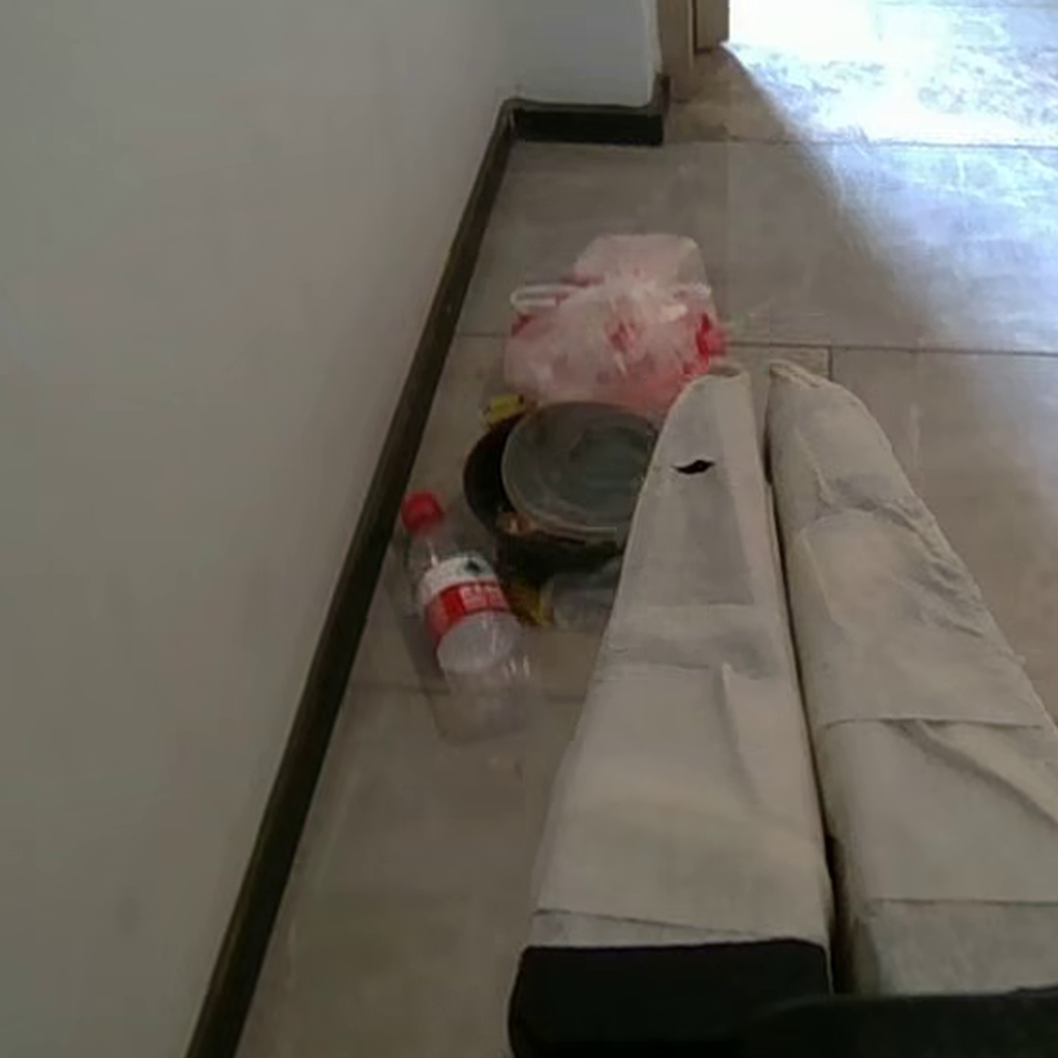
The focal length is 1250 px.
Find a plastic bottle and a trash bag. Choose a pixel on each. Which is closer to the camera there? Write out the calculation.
Plastic bottle: at (457, 591), depth ~ 90.4 cm
Trash bag: at (617, 329), depth ~ 105.0 cm
Compare the depths: 90.4 < 105.0
Answer: plastic bottle
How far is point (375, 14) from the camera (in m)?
0.94
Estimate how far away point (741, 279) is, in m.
1.26
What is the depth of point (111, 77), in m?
0.57
